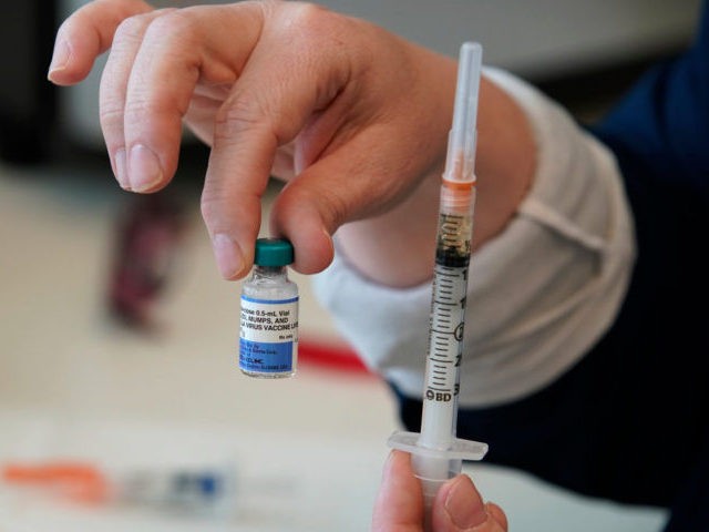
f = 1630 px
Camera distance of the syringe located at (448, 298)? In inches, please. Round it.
19 in

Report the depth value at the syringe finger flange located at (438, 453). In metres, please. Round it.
0.46 m

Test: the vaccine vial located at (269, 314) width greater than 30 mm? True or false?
false

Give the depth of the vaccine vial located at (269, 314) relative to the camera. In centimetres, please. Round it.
44 cm

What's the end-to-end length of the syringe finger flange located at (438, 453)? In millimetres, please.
29 mm

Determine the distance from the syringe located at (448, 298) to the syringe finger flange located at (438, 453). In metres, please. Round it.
0.05 m

